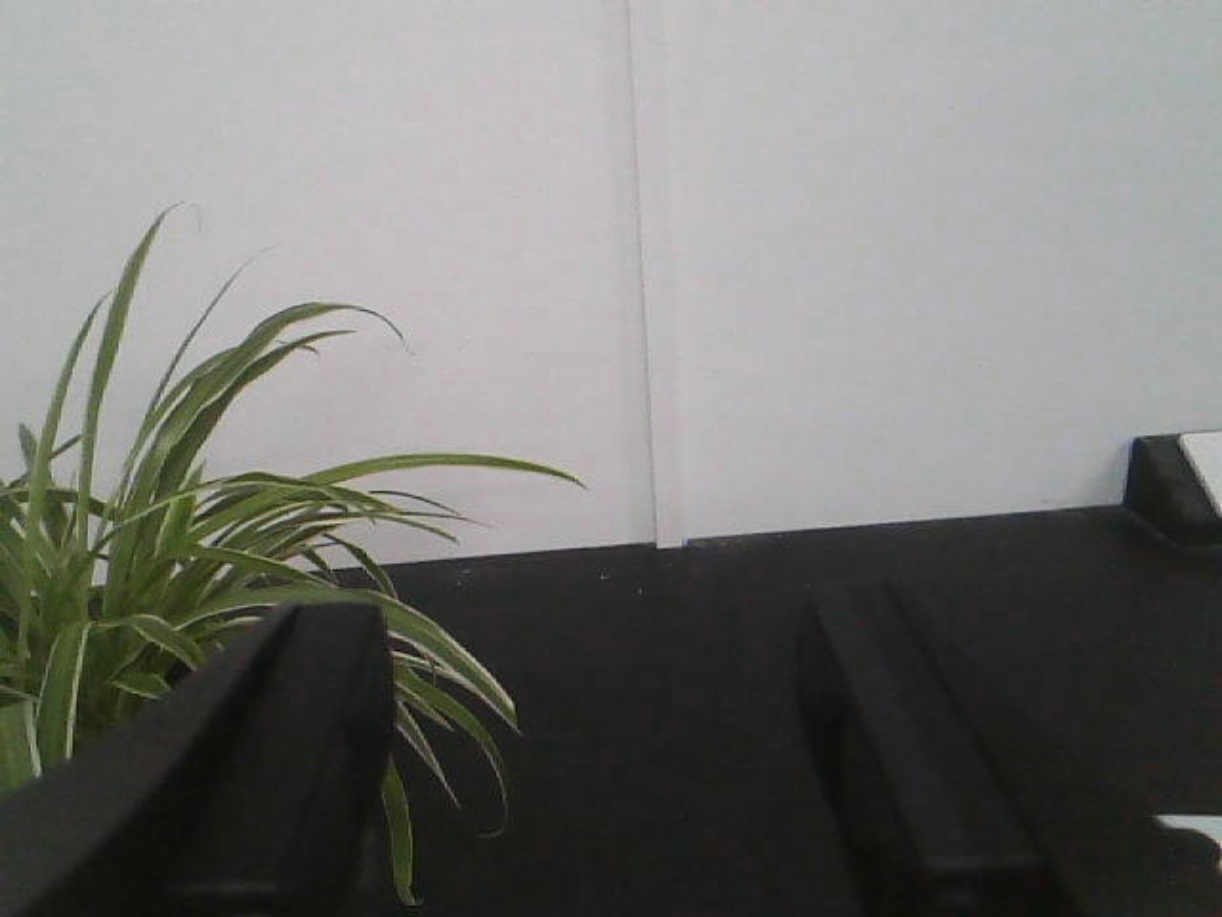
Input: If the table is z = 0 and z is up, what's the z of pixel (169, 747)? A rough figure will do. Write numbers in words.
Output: Thirty-seven centimetres
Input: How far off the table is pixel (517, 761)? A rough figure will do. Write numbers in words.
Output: Zero centimetres
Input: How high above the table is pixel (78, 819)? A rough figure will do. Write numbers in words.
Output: Thirty-eight centimetres
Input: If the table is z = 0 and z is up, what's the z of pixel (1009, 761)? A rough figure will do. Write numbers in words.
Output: Thirty-seven centimetres
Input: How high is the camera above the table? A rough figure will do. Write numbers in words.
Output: Forty-three centimetres
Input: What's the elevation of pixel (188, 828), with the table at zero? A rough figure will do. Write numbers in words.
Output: Thirty-seven centimetres
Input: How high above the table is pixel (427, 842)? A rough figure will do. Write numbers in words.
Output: Zero centimetres
